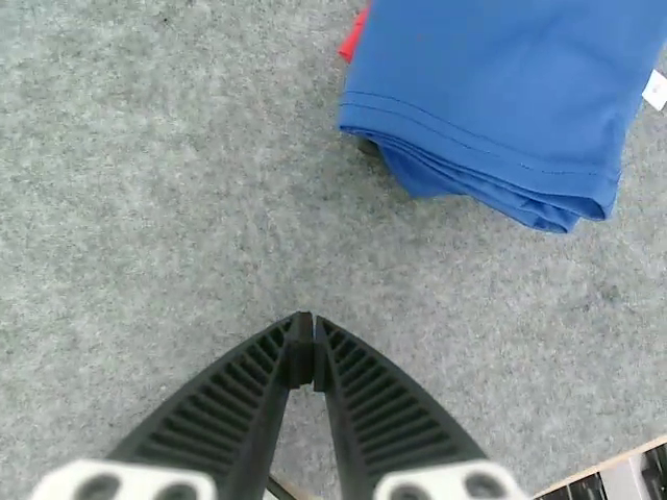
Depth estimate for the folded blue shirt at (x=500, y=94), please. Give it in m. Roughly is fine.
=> Close to 0.24m.
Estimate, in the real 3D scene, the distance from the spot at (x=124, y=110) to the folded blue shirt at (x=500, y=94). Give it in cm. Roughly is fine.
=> The distance is about 20cm.
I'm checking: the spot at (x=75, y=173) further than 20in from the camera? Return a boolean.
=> false
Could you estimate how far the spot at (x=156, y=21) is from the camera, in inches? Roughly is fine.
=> Around 10in.
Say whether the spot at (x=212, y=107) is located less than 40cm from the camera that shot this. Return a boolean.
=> true
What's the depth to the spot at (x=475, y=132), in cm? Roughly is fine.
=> Roughly 24cm from the viewpoint.
